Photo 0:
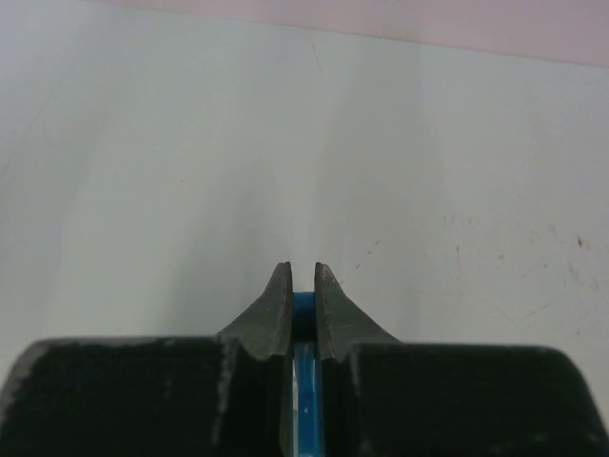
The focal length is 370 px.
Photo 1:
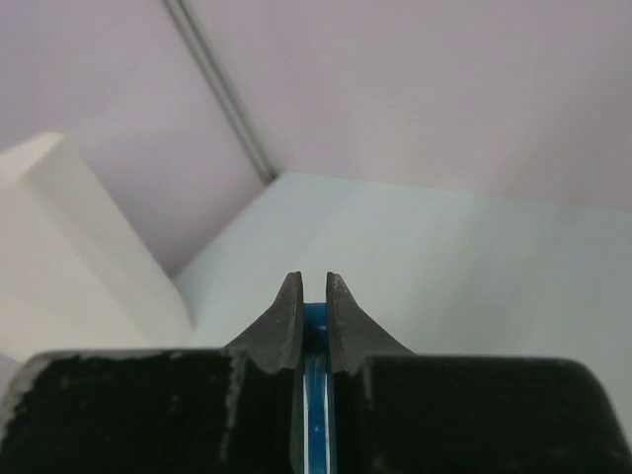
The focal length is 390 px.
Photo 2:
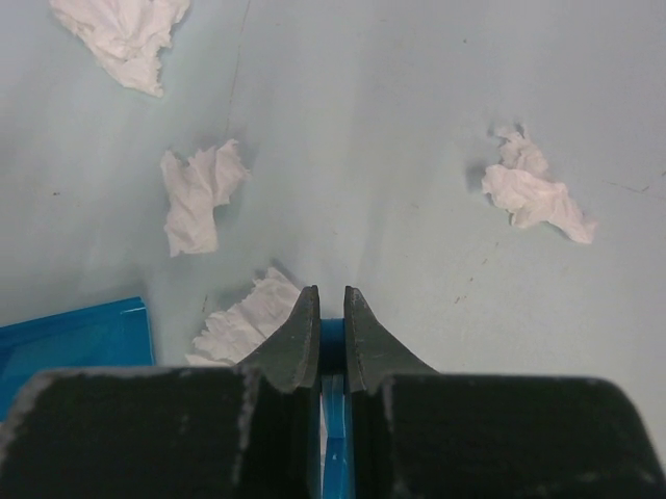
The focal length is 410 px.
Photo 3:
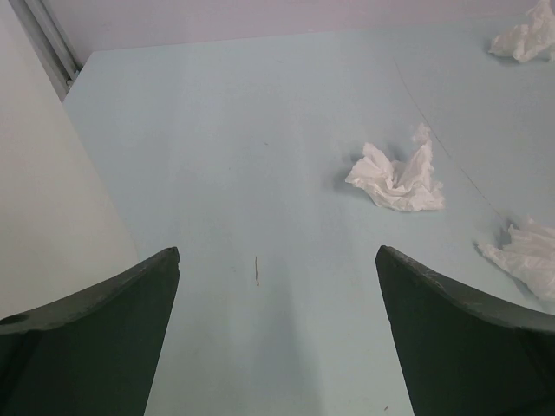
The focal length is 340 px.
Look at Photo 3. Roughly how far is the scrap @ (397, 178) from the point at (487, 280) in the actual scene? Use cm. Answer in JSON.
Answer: {"answer_cm": 10.6}
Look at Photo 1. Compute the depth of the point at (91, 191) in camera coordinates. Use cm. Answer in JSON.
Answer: {"answer_cm": 41.2}
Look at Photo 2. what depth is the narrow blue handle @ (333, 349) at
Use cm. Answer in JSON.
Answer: {"answer_cm": 9.1}
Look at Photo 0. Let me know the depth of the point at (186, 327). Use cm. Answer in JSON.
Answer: {"answer_cm": 26.1}
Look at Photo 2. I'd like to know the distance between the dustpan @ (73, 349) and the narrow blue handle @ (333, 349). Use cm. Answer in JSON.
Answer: {"answer_cm": 21.3}
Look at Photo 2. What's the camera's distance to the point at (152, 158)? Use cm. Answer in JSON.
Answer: {"answer_cm": 25.9}
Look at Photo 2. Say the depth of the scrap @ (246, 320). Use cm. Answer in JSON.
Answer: {"answer_cm": 24.4}
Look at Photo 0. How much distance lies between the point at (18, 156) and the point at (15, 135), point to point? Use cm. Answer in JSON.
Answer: {"answer_cm": 2.8}
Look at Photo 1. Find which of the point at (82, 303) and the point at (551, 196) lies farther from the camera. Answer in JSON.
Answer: {"answer": "point at (551, 196)"}
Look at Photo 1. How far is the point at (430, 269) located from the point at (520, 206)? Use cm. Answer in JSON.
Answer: {"answer_cm": 14.7}
